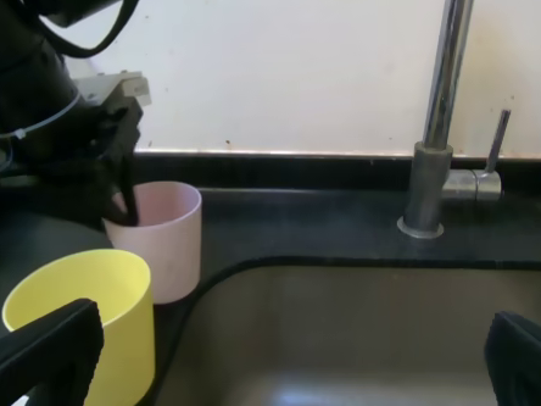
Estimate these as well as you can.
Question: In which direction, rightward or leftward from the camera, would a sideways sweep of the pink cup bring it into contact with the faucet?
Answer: Rightward.

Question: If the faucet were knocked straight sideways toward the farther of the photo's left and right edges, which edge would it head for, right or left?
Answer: Left.

